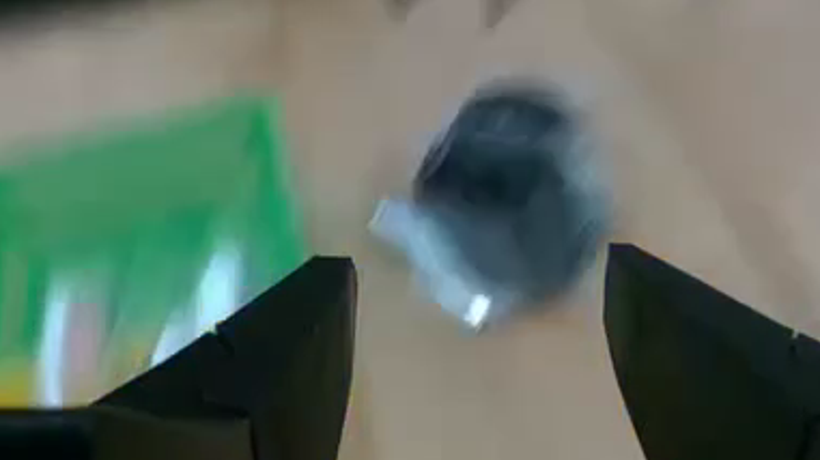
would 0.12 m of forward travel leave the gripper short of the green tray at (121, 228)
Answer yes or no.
yes
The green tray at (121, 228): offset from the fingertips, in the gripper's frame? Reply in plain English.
Go 0.159 m to the left, 0.105 m down and 0.221 m forward.
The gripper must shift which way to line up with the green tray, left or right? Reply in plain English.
It's left for the green tray.
